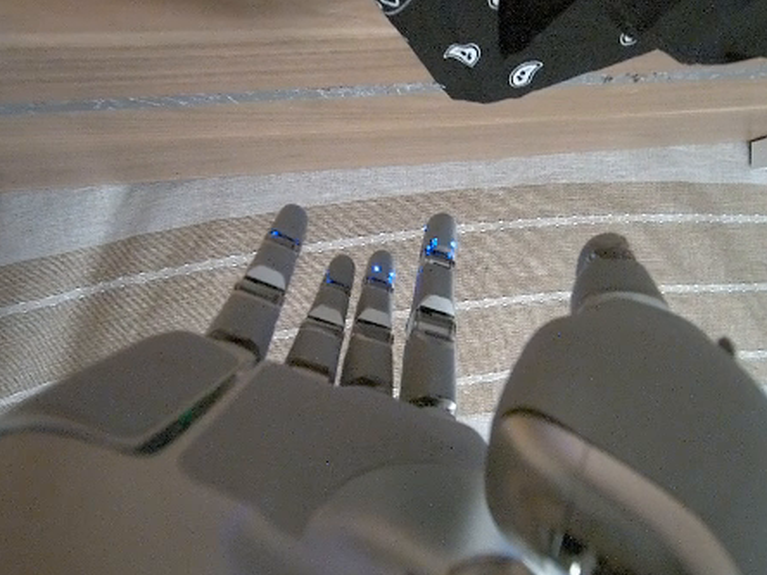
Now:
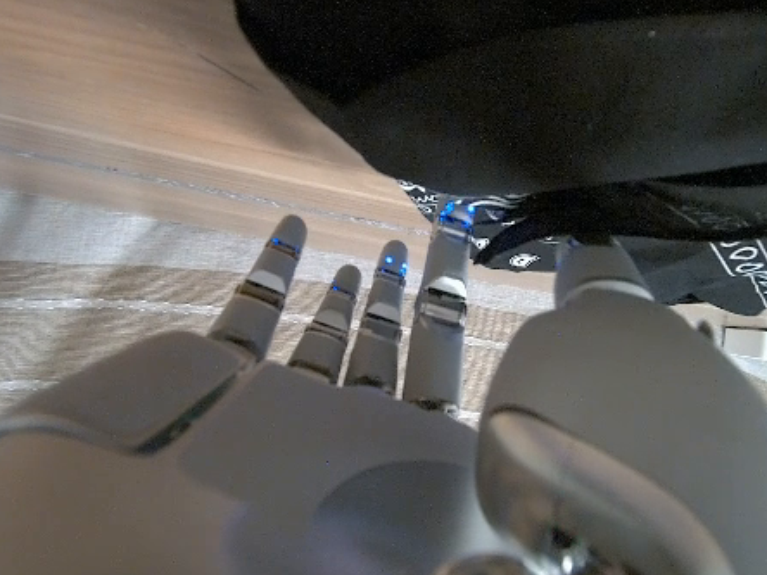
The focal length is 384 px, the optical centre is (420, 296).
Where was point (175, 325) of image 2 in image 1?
[180, 293]
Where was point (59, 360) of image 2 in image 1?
[81, 351]
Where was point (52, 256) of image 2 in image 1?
[37, 251]
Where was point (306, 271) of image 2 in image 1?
[296, 199]
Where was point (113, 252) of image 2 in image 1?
[95, 232]
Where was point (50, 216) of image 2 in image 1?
[20, 211]
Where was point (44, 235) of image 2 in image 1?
[20, 232]
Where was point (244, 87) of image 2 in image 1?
out of view
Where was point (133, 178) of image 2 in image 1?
[71, 113]
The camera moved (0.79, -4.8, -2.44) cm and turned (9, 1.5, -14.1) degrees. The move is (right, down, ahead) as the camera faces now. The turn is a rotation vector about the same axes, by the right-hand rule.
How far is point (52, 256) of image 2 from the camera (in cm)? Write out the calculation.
Same point in image 1: (37, 251)
Lens distortion: small
With the camera's turn undone = (37, 251) rotated by (-9, -1.5, 14.1) degrees = (42, 217)
Shift in y = 217 - 256 = -39 px
Pixels from centre = 217 - 296 = -79 px
Depth = (focal length · move down - pixels from centre · move ahead) / shift = (384 · (-4.8) - (-79) · (-2.44)) / (-39) = (-1843.2 - 192.76) / (-39) = -2035.96 / (-39) = 52.2 cm
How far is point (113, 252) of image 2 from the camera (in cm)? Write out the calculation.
Same point in image 1: (95, 232)
Lens distortion: small
With the camera's turn undone = (95, 232) rotated by (-9, -1.5, 14.1) degrees = (106, 214)
Shift in y = 214 - 252 = -38 px
Pixels from centre = 214 - 296 = -82 px
Depth = (focal length · move down - pixels from centre · move ahead) / shift = (384 · (-4.8) - (-82) · (-2.44)) / (-38) = (-1843.2 - 200.08) / (-38) = -2043.28 / (-38) = 53.8 cm
